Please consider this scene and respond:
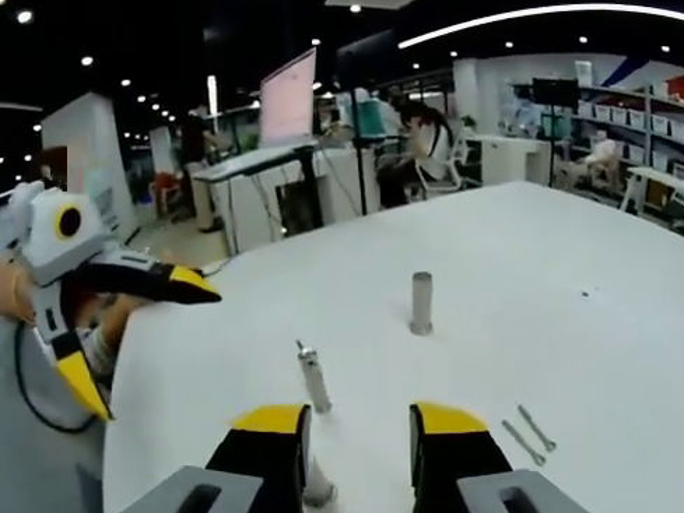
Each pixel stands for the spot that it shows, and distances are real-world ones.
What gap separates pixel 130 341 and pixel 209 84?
18.132 ft

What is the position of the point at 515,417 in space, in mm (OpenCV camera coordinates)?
(138, 126, 181)

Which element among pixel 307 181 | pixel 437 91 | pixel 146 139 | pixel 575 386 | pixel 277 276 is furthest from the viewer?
pixel 437 91

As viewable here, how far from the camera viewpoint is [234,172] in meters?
0.559

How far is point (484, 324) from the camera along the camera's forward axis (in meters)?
0.289

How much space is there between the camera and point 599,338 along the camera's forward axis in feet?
0.737

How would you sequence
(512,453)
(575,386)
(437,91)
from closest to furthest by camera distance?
1. (512,453)
2. (575,386)
3. (437,91)

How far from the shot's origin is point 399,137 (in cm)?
171.4

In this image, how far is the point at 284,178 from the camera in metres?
1.962

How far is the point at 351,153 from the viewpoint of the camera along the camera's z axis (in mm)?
2020

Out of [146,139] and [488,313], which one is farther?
[146,139]

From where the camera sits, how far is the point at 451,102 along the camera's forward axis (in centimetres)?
519.4

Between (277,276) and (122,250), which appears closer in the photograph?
(122,250)

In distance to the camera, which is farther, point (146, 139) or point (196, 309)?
point (146, 139)

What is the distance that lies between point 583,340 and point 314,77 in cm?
69.1

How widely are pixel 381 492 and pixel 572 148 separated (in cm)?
513.5

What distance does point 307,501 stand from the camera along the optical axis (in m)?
0.144

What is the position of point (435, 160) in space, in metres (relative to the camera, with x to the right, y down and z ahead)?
(0.717, -0.755, 2.138)

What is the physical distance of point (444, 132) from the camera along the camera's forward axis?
6.757ft

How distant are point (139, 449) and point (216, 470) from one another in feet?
0.742

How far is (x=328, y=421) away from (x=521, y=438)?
15.5 cm

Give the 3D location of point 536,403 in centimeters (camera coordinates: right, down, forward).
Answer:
(16.2, 12.0, 18.6)

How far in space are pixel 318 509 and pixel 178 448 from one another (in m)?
0.133
